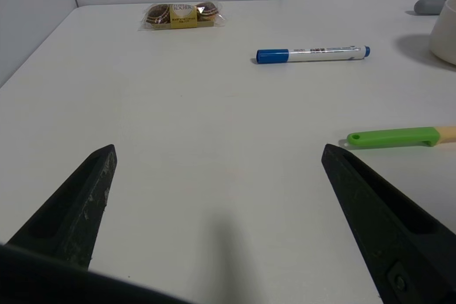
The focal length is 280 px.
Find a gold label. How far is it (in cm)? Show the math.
Pixel: (180, 15)
Edge pixels: (170, 16), (196, 14)
Apparent size = sqrt((196 - 170)^2 + (16 - 14)^2) = 26 px
Physical size ≈ 4.1 cm
Distance from the camera = focal length * physical size / apparent size = 280 * 4.1 / 26 = 44.2 cm
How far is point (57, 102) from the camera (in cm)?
31.7
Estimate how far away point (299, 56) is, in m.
0.354
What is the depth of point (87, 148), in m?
0.261
